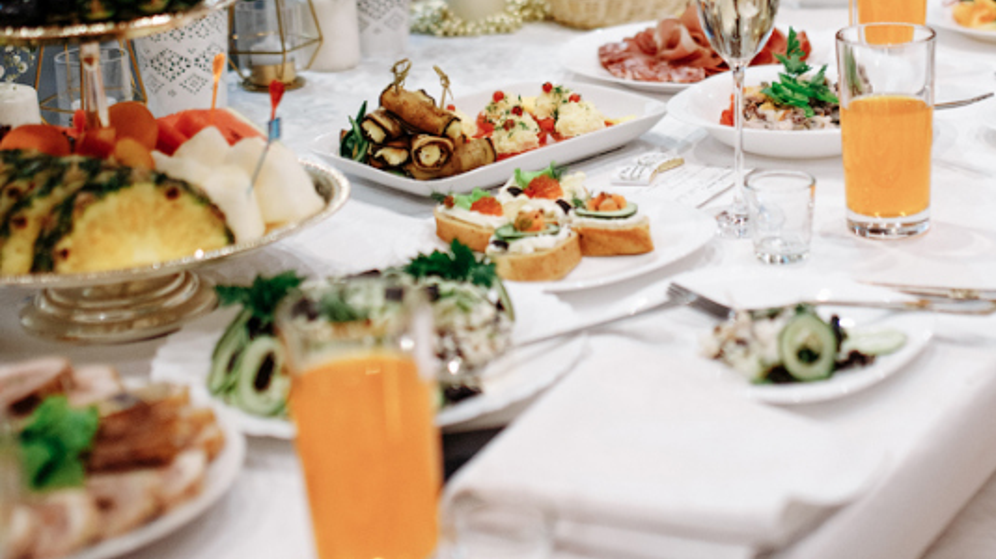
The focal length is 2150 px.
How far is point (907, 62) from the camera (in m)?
1.336
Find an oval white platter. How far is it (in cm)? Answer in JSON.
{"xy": [523, 159], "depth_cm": 142.7}
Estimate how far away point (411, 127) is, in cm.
145.2
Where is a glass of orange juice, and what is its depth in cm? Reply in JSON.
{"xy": [364, 433], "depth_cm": 96.4}
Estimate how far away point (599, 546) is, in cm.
100.0
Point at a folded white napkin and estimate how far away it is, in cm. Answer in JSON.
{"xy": [672, 463], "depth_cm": 102.4}
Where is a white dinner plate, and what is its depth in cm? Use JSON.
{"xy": [456, 418], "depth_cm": 109.3}
